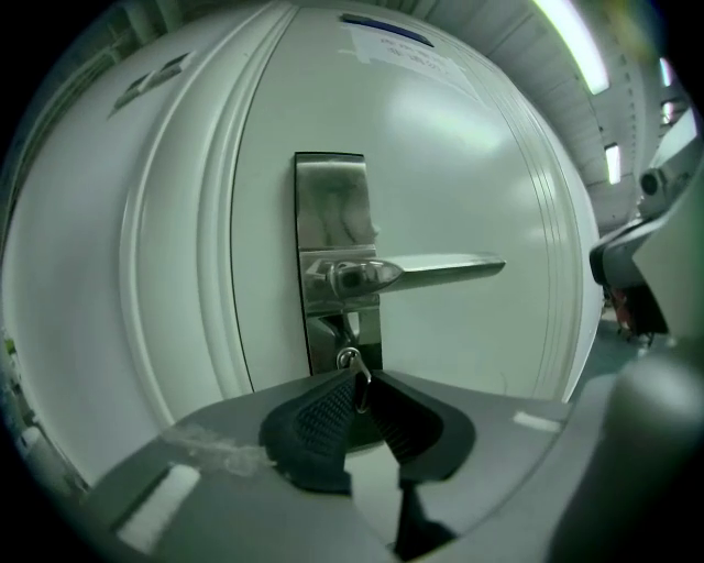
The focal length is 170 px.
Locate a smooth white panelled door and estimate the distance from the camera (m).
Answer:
(473, 155), 0.183 m

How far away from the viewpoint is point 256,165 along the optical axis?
0.12 meters

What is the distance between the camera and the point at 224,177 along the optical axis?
0.12m

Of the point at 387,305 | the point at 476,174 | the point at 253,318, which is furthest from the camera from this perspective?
the point at 476,174

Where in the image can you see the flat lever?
(440, 269)

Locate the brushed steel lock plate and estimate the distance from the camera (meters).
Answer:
(331, 210), 0.139 meters

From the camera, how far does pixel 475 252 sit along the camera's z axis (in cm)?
18.2

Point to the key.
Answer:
(352, 364)

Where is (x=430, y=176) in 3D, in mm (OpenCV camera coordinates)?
(90, -127, 167)

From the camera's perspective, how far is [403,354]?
0.515ft

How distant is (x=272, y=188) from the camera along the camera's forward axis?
0.424 feet

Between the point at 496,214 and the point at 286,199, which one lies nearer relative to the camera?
the point at 286,199

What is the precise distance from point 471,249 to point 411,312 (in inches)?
4.59

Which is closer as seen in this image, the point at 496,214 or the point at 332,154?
the point at 332,154

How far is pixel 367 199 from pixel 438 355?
181 millimetres

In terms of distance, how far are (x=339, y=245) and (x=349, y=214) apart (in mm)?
31

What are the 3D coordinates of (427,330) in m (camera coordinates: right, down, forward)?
(0.077, 0.050, 0.163)

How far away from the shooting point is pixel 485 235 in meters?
0.19

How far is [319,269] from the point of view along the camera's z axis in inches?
5.04

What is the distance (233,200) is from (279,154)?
6.3cm

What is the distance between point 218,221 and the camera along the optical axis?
0.12 metres
